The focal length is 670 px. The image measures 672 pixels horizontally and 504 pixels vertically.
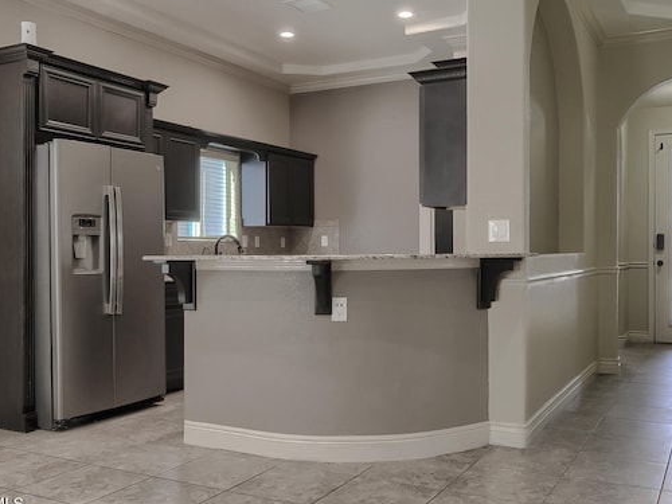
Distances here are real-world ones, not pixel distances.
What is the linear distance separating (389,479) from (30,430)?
228 cm

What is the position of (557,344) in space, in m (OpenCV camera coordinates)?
(1.42, 0.59, 4.24)

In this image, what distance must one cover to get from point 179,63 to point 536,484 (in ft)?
15.1

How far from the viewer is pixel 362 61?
22.0 feet

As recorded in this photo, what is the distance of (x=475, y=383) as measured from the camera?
3.56 meters

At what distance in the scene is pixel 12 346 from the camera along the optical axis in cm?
407

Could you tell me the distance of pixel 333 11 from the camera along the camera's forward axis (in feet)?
17.3

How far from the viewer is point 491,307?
11.8 feet

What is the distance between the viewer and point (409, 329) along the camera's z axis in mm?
3373

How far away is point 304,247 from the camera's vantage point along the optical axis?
7326 millimetres

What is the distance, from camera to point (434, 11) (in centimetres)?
535

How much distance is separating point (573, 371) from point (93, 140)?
12.0 feet

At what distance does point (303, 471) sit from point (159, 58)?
3927 mm

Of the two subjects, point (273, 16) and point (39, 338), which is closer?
point (39, 338)

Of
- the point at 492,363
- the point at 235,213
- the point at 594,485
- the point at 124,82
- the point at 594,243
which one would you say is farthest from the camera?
the point at 235,213

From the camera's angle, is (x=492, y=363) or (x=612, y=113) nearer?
(x=492, y=363)

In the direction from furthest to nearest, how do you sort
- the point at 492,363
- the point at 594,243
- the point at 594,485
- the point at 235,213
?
the point at 235,213 > the point at 594,243 > the point at 492,363 > the point at 594,485

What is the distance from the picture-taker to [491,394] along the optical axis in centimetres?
361

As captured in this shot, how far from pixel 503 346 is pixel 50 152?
286cm

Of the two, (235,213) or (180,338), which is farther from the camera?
(235,213)

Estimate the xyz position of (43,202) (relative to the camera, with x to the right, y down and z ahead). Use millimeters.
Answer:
(-1749, -299, 4067)

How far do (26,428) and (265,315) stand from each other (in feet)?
5.65

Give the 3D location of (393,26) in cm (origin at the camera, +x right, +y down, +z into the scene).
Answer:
(49, -193, 566)
